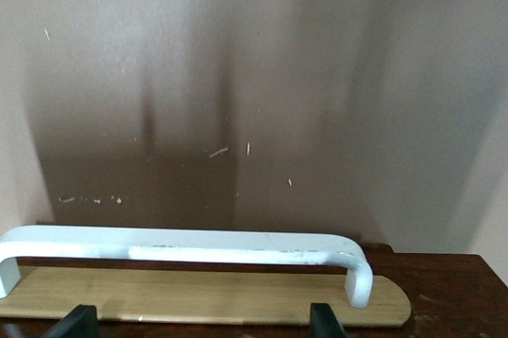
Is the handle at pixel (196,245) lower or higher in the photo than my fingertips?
In the photo, the handle at pixel (196,245) appears higher than the fingertips.

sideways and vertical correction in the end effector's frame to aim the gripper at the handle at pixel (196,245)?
It's 0.4cm to the left and 2.4cm up in the gripper's frame.

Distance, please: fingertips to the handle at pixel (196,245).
3.3cm from the fingertips.

